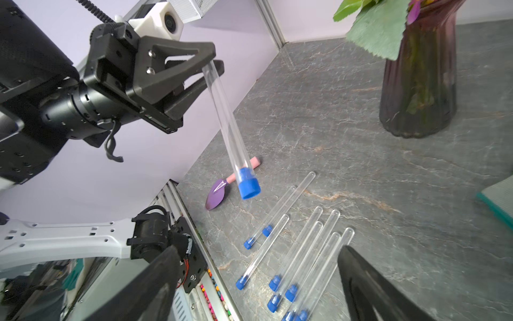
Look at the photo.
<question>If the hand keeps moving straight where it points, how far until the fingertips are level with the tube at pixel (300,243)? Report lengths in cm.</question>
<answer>Around 16.8cm</answer>
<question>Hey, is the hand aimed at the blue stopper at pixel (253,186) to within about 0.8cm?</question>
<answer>Nope</answer>
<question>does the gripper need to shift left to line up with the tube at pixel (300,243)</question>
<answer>Nope</answer>
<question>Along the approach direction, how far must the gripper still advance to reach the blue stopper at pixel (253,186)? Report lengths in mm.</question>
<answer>Around 34mm</answer>
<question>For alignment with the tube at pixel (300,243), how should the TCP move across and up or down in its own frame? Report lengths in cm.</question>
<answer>Right 7.6cm, down 19.5cm</answer>
